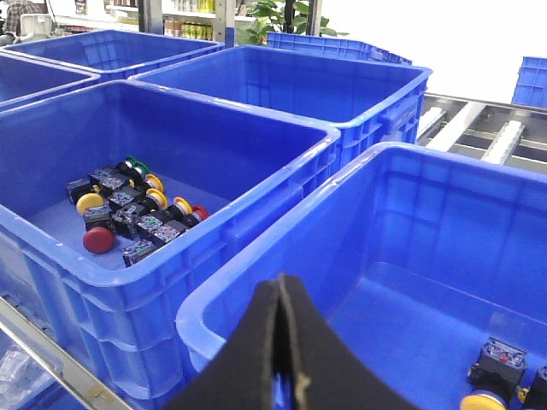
Along the viewing direction, how far away is pixel x=342, y=110 (cm)? -> The depth of pixel x=342, y=110 is 83.6 centimeters.
Does pixel x=61, y=329 sit beyond the 70 centimeters mark from the camera? -> Nope.
the depth at pixel x=156, y=170 (cm)? -> The camera sees pixel x=156, y=170 at a depth of 71.7 centimeters.
Which lies at the greater depth: pixel x=49, y=84 or pixel x=524, y=178? -> Between pixel x=49, y=84 and pixel x=524, y=178, the one lying at greater depth is pixel x=49, y=84.
the depth at pixel x=244, y=166 (cm)? -> Pixel x=244, y=166 is at a depth of 59.7 centimeters.
Estimate depth: pixel x=379, y=348. In cm, please. -> In this image, the depth of pixel x=379, y=348 is roughly 42.5 centimeters.
